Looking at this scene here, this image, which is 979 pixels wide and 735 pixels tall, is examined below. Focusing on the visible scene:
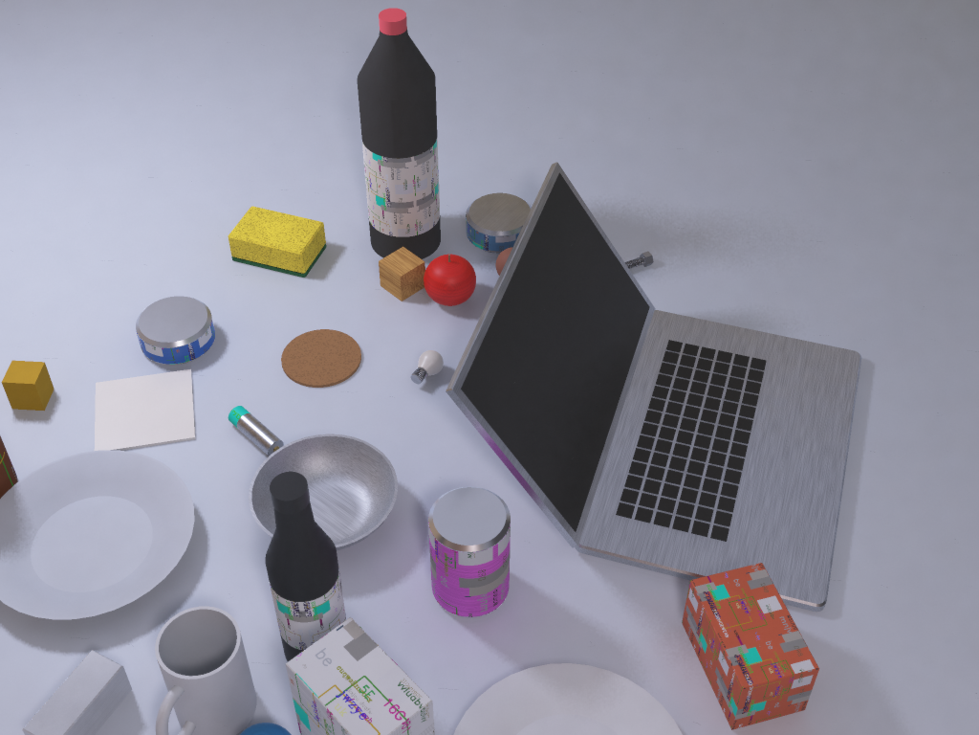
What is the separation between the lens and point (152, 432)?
4.365 feet

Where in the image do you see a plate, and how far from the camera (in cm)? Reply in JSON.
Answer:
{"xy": [91, 533], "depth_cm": 123.4}

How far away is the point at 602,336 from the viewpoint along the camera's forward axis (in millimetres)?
1345

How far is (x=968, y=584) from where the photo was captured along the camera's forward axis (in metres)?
1.198

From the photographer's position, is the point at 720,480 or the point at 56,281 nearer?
the point at 720,480

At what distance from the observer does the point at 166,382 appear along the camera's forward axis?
4.537 feet

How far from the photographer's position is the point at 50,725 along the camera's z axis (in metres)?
1.046

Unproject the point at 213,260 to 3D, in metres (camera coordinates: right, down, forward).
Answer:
(-0.340, -0.131, 1.535)

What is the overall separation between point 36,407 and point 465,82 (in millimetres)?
797

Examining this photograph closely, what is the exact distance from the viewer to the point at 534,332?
48.83 inches

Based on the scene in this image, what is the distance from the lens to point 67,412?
135.5 centimetres

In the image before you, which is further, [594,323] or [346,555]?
[594,323]

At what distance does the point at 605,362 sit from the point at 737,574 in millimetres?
305

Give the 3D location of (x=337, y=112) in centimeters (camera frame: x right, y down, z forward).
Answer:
(-21.6, -36.1, 176.4)

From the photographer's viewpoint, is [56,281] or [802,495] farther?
[56,281]

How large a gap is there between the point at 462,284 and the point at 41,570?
21.66 inches

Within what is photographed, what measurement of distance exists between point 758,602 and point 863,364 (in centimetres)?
41.8

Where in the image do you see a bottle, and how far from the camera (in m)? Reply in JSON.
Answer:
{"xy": [400, 142], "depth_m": 1.408}

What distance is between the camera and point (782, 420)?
1.332m
